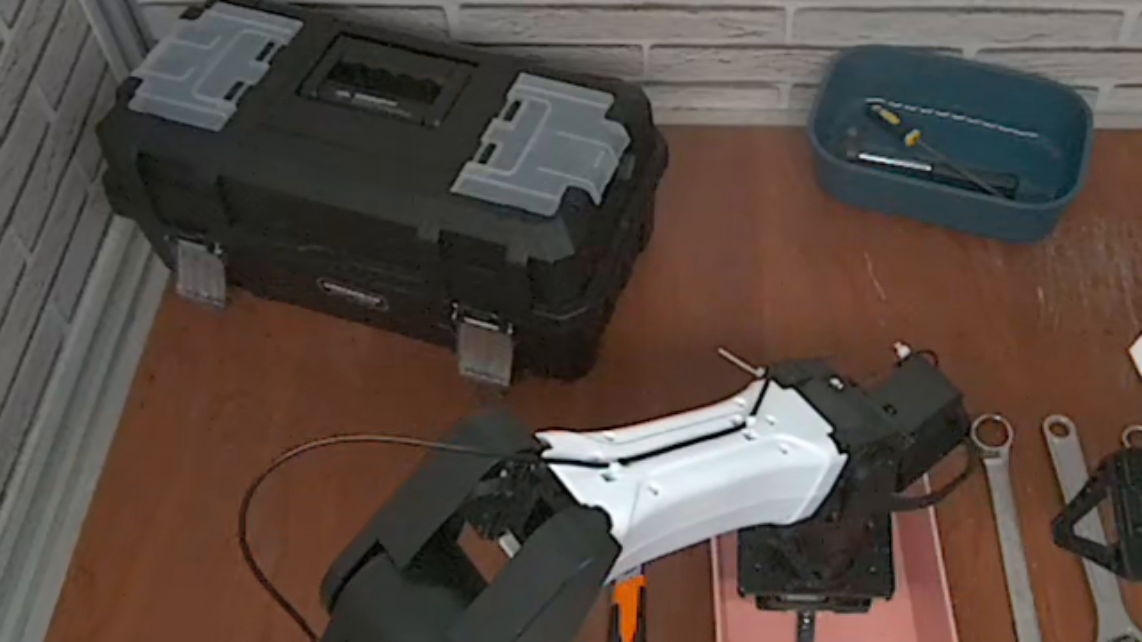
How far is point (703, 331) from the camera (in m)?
1.078
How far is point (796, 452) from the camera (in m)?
0.643
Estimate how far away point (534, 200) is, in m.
0.928
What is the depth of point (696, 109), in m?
1.266
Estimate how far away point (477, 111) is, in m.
0.991
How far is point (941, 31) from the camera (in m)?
1.192
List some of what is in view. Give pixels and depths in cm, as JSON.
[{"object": "black plastic toolbox", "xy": [554, 184], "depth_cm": 93.8}, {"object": "teal plastic bin", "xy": [970, 141], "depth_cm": 121.4}, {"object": "screwdriver in teal bin", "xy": [886, 139], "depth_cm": 120.8}]
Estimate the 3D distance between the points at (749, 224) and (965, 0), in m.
0.283
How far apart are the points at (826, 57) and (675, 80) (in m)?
0.146
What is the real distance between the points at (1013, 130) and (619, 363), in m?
0.444
